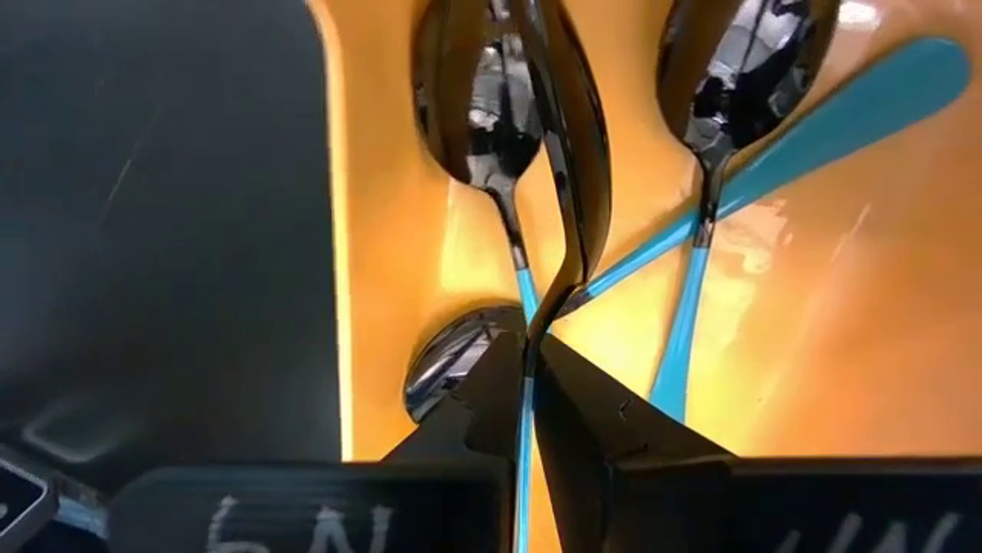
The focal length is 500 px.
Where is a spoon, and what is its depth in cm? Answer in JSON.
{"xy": [482, 131], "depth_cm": 11.8}
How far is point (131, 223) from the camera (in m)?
0.20
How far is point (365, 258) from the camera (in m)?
0.12
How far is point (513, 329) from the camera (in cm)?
16.1
